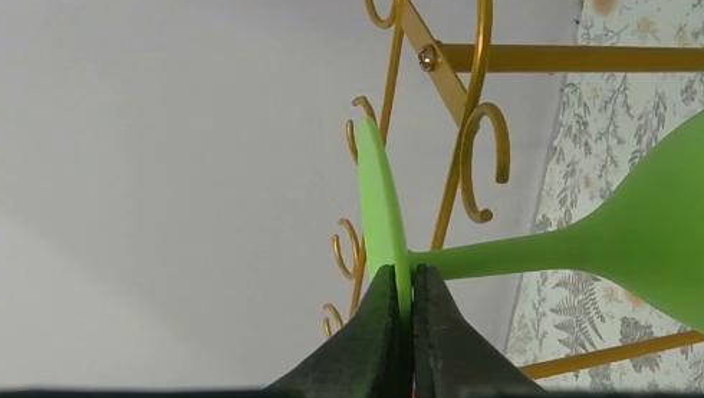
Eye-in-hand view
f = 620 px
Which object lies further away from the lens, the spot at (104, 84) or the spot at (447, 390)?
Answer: The spot at (104, 84)
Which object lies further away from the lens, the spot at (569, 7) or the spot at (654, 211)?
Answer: The spot at (569, 7)
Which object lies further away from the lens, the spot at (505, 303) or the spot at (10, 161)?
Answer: The spot at (505, 303)
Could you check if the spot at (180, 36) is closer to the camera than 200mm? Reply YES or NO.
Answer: NO
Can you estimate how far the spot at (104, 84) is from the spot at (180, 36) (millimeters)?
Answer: 79mm
